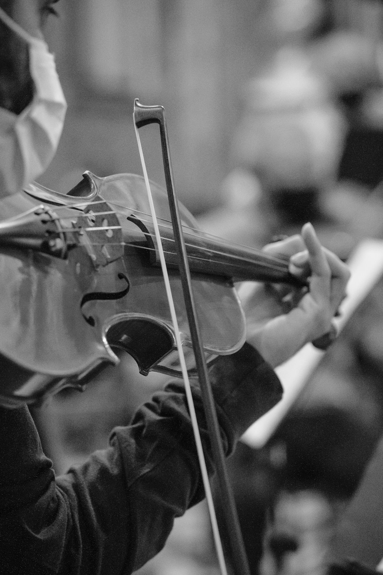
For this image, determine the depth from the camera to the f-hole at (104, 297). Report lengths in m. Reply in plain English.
The estimated depth of the f-hole at (104, 297) from the camera is 0.735 metres.

